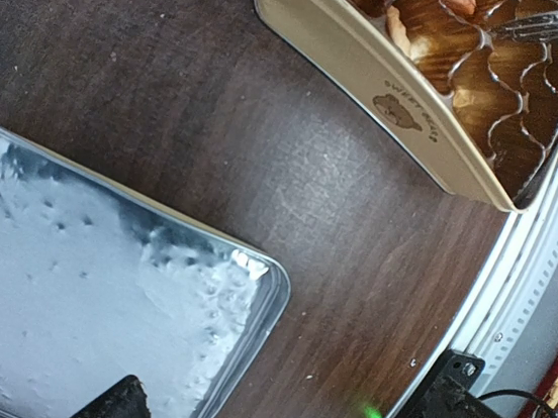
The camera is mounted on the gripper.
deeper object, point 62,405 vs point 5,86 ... point 62,405
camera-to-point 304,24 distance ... 0.13 m
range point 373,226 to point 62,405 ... 0.22 m
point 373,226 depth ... 0.19 m
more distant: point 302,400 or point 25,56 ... point 302,400
